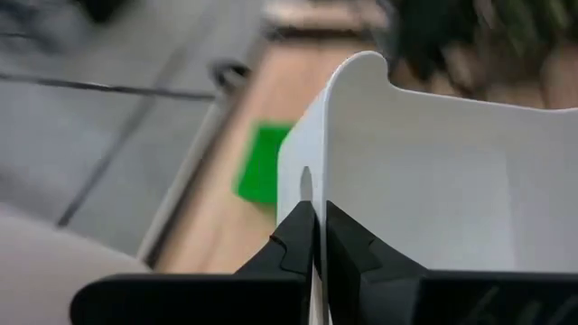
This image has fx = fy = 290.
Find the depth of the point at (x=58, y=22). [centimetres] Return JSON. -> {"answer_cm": 314.6}
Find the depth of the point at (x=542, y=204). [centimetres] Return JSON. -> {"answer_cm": 20.5}
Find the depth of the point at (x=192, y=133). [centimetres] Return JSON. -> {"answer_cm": 196.2}
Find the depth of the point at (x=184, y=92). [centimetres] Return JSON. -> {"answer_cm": 223.5}
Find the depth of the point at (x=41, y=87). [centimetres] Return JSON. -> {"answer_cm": 260.0}
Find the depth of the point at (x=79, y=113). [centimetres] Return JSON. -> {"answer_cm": 228.9}
